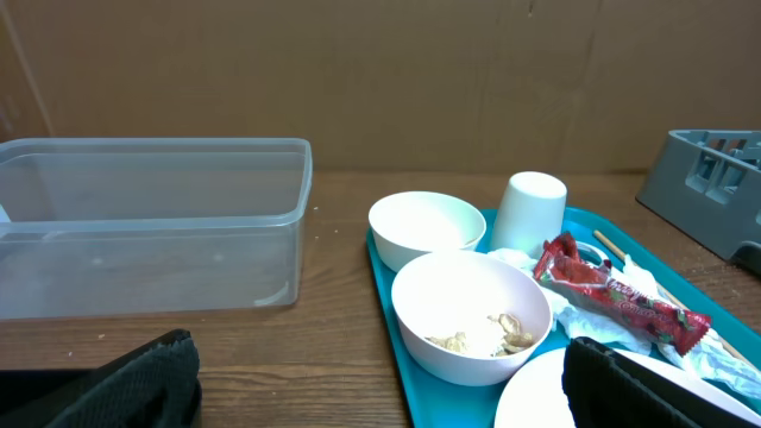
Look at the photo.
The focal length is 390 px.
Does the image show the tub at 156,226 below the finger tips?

No.

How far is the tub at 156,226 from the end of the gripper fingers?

0.242 meters.

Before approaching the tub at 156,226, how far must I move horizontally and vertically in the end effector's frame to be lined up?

Left: 0.161 meters / down: 0.056 meters.

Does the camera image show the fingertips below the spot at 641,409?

No.

